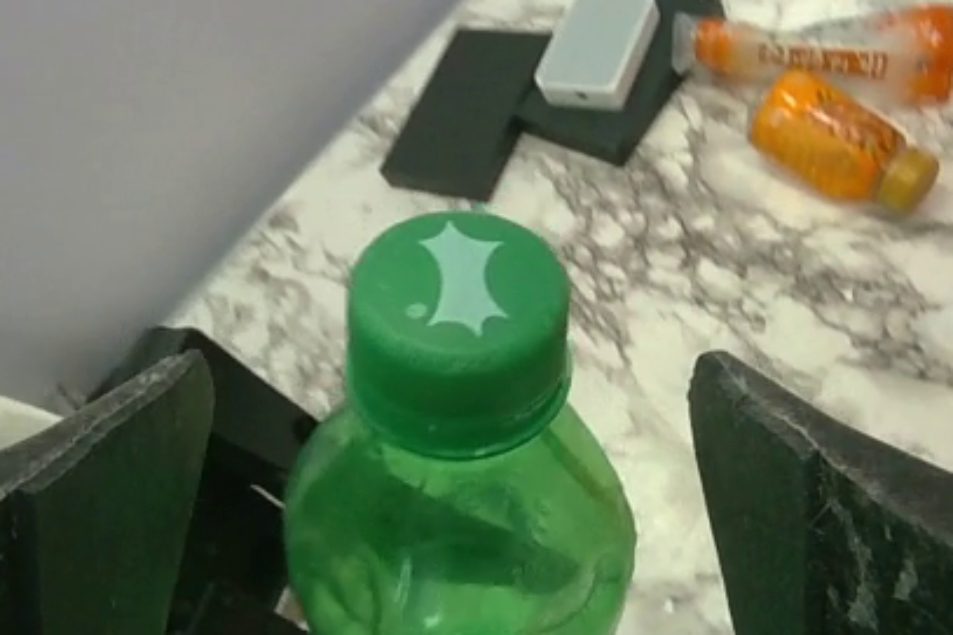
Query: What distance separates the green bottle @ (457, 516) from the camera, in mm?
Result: Estimated at 138 mm.
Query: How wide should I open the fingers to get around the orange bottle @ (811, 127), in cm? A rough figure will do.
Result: 6 cm, roughly.
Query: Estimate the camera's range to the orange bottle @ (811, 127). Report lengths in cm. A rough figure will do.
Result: The orange bottle @ (811, 127) sits about 59 cm away.
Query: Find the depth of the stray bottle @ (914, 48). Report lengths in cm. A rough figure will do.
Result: Looks like 60 cm.
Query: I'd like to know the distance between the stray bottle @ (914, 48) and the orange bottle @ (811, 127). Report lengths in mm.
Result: Best guess: 89 mm.
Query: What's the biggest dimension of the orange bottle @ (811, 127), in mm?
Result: Somewhere around 116 mm.
